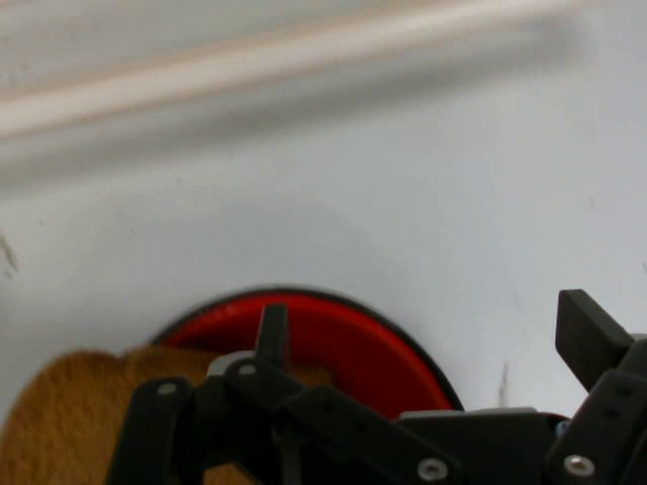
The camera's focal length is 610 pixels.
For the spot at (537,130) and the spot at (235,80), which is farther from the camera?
The spot at (537,130).

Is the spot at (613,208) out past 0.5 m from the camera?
Nope.

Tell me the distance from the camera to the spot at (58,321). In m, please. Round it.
0.30 m.

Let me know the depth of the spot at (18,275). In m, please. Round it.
0.31 m.

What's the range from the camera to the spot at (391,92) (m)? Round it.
0.33 m.

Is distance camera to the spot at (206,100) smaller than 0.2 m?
Nope.

